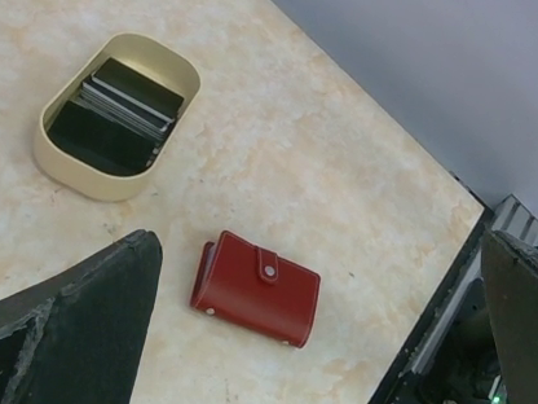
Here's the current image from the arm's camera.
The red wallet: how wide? 0.071m
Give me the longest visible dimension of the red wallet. 0.110m
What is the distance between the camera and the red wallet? 0.483m
